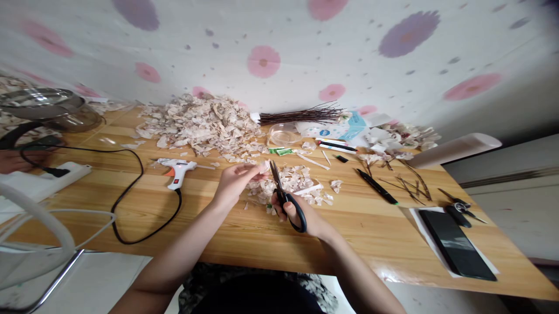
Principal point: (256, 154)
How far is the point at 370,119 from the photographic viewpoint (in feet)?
1.549

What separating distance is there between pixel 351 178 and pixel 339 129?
0.702ft

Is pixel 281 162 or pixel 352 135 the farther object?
pixel 352 135

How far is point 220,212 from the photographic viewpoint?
230mm

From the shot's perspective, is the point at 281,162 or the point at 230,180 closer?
the point at 230,180

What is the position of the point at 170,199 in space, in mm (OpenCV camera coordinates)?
(-213, 148, 340)

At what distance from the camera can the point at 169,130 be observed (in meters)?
0.455

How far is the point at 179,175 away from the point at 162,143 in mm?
180

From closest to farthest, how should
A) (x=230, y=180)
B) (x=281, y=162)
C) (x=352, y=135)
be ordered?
(x=230, y=180) < (x=281, y=162) < (x=352, y=135)

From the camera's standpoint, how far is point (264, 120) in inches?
22.00

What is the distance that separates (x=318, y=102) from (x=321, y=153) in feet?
0.794

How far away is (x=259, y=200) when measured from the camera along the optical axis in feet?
1.147

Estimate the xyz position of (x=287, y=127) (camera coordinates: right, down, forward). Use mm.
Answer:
(118, -137, 530)

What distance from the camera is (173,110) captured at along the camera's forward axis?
44.4 cm

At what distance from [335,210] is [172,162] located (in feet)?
1.533

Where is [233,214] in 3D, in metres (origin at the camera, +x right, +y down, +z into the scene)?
(-0.057, 0.192, 0.330)

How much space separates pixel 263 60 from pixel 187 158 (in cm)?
43.0

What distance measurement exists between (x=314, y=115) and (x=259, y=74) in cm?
24.5

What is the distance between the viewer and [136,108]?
1.854 ft

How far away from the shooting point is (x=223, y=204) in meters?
0.228

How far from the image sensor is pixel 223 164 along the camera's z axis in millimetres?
418

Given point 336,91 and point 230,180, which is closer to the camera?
point 230,180

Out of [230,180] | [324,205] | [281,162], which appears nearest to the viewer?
[230,180]
